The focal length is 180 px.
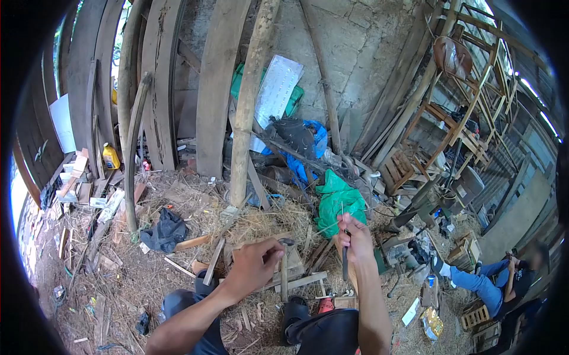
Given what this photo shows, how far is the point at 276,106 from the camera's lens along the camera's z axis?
1.122 metres

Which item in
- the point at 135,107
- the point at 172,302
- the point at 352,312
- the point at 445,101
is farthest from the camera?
the point at 445,101

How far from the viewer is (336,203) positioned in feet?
3.138

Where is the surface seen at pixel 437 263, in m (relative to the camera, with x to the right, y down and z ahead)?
(1.208, 0.671, 1.029)

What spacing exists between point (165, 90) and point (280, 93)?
726mm

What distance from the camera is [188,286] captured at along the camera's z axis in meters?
0.626

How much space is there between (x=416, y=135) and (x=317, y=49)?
1.552 metres

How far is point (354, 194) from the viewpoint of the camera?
3.303 ft

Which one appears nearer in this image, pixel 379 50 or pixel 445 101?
pixel 379 50

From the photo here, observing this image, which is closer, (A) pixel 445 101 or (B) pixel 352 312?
(B) pixel 352 312

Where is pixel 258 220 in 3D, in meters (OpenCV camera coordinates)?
(-0.146, 0.169, 0.799)

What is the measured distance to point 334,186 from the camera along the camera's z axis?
0.993 meters

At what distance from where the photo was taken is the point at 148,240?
0.646 metres

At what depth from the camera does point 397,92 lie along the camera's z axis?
4.034ft

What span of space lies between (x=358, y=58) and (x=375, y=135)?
72.2cm

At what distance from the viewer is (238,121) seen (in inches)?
29.28

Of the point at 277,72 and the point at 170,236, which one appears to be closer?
the point at 170,236

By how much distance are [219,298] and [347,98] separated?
4.981ft

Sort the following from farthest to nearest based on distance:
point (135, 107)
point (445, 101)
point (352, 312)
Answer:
1. point (445, 101)
2. point (135, 107)
3. point (352, 312)

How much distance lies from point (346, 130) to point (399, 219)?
0.870 meters

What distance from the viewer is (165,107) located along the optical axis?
0.747m

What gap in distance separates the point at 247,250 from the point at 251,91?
652mm

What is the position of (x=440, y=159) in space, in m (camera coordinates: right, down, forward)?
(1.298, -0.207, 1.193)
